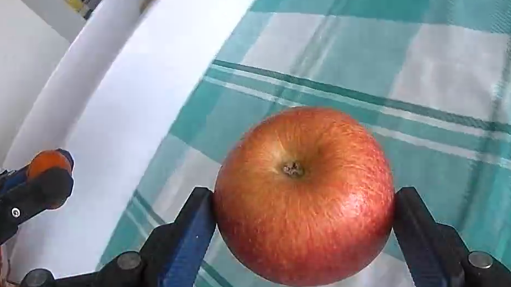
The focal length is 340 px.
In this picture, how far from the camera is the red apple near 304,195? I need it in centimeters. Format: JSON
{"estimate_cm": 9.5}
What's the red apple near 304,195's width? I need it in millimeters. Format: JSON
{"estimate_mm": 58}
